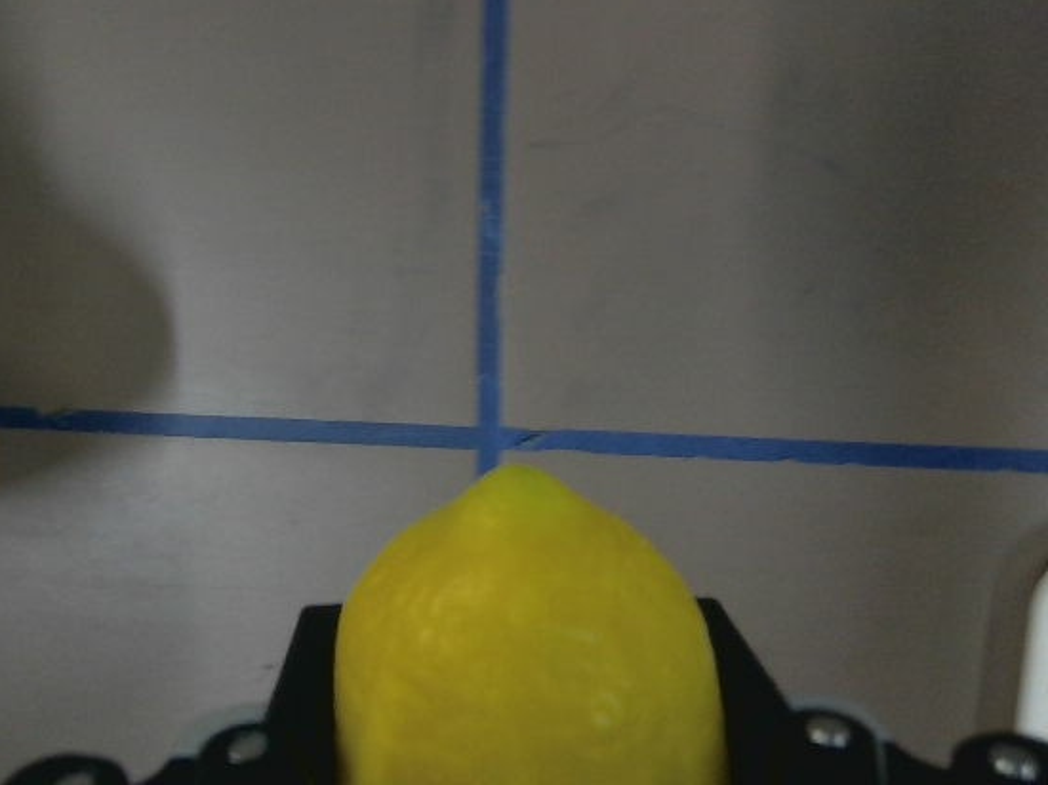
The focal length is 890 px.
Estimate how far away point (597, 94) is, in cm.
33.6
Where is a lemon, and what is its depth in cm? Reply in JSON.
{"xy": [524, 643], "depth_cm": 11.8}
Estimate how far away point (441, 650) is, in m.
0.120
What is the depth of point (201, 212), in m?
0.354
